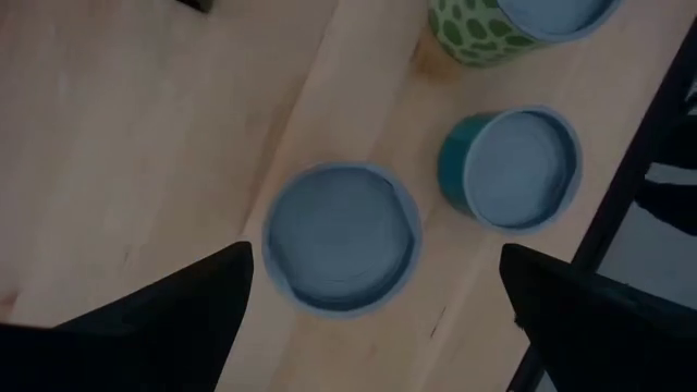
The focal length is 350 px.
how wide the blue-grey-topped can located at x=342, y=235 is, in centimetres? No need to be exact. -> Something like 6 cm.
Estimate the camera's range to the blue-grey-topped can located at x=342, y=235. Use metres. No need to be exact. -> 0.15 m from the camera.
